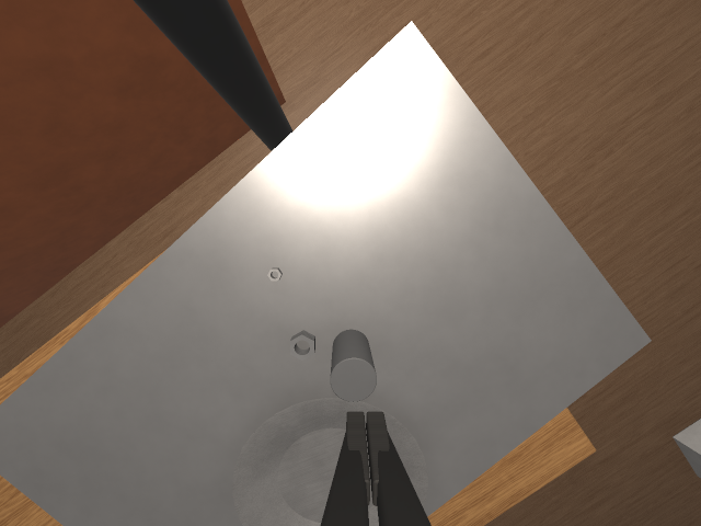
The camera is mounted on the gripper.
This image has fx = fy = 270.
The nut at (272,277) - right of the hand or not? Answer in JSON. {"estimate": false}
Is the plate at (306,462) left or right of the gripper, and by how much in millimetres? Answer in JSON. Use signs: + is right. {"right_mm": -58}
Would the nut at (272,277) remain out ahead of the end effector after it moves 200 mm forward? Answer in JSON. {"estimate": false}
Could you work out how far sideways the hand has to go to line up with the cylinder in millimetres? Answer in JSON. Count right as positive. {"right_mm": -5}
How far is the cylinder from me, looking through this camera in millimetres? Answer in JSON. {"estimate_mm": 238}
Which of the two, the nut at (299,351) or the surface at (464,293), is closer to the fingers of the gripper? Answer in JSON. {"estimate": "nut at (299,351)"}
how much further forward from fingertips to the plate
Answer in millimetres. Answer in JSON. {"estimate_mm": 161}
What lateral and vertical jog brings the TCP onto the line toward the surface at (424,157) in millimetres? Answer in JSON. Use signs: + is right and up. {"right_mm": 71, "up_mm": 172}
